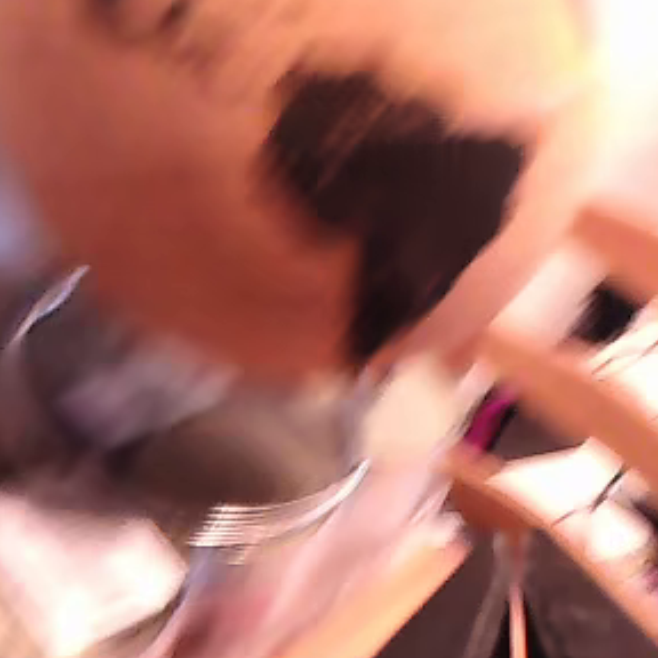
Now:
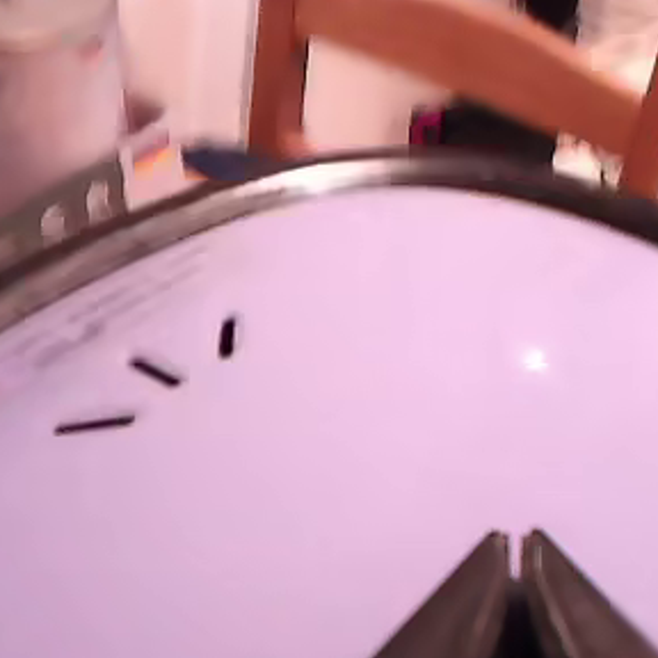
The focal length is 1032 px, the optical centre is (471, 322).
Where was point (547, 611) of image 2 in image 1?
on the gripper
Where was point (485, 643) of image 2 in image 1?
on the gripper
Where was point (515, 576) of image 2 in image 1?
on the gripper
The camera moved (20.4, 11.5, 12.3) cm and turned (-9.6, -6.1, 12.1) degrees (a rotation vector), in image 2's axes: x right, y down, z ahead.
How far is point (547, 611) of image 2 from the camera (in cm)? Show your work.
Match in image 1: it moves with the camera, so can't triangulate
Depth ≈ 10.7 cm
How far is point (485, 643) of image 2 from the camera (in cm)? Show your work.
Match in image 1: it moves with the camera, so can't triangulate
Depth ≈ 10.1 cm
